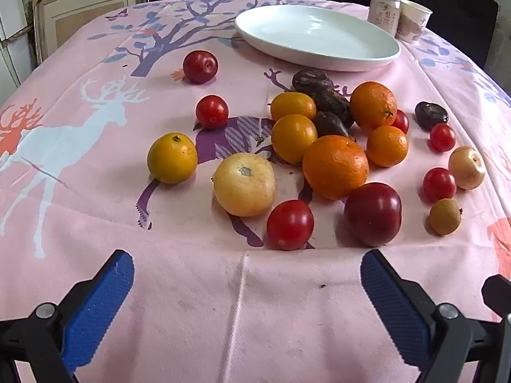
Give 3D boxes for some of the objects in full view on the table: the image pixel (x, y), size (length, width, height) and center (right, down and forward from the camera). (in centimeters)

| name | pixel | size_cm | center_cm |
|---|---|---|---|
| red tomato | [290, 225] | [2.8, 2.4, 2.2] | [2.1, 2.3, 16.7] |
| pale yellow round fruit | [244, 185] | [3.7, 3.4, 2.7] | [-0.7, 0.0, 17.9] |
| pale yellow round fruit | [172, 159] | [3.5, 2.3, 3.2] | [-5.8, -2.0, 18.9] |

